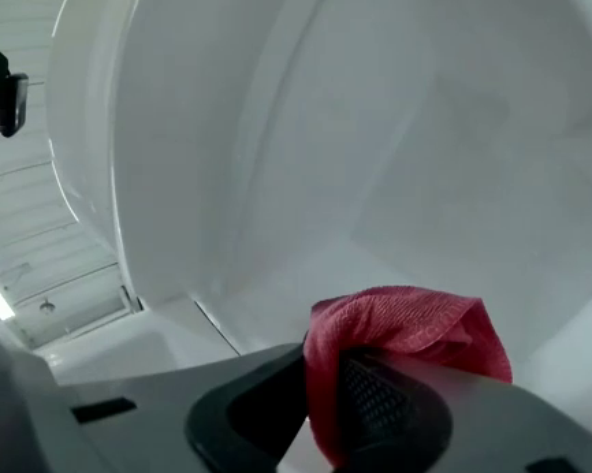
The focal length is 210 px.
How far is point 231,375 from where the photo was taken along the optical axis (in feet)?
0.212

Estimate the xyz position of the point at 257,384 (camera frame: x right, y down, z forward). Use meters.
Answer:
(-0.014, 0.050, 0.061)

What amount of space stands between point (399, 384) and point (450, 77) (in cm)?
24.1

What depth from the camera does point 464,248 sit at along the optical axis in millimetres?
163

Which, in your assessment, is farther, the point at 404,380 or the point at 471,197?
the point at 471,197

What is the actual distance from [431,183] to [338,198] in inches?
3.81

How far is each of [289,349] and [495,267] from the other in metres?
0.206

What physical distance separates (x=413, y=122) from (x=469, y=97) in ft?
0.196

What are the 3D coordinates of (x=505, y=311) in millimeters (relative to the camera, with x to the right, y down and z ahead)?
(211, 77, 140)

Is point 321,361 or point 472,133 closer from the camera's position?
point 321,361

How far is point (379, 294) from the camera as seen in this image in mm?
93

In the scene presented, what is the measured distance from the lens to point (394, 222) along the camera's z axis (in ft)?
0.660

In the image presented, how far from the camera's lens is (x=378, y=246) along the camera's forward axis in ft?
0.707

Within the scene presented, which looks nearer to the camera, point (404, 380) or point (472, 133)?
point (404, 380)

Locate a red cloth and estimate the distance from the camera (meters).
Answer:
[404, 330], 0.086 meters

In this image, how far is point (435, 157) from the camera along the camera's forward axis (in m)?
0.163

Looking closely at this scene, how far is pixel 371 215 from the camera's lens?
0.213 metres

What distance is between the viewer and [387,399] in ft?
0.189
